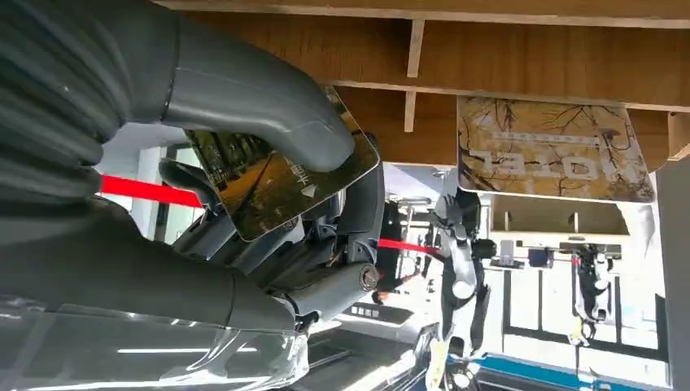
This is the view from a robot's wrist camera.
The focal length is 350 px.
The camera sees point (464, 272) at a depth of 173.2 cm.
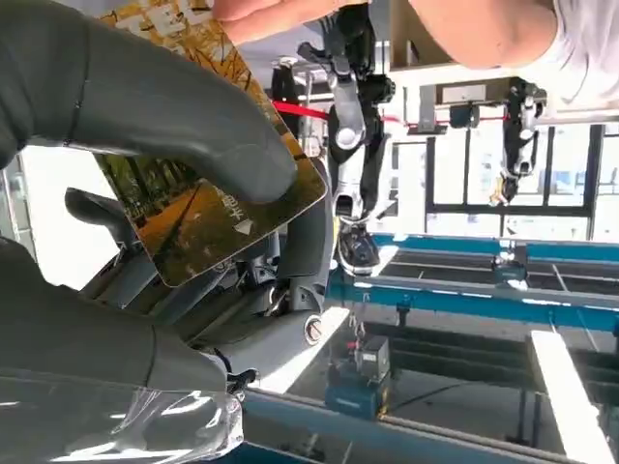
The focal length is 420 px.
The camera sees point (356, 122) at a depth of 165.5 cm.
